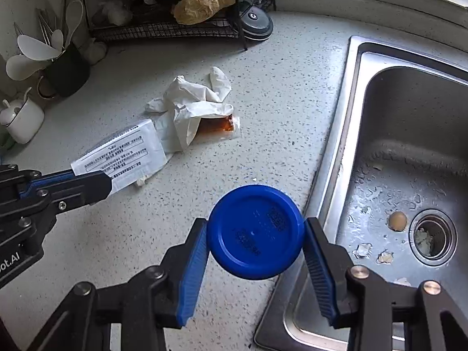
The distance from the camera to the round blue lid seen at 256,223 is 10.4 centimeters.
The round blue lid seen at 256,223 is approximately 4.0 centimeters in width.
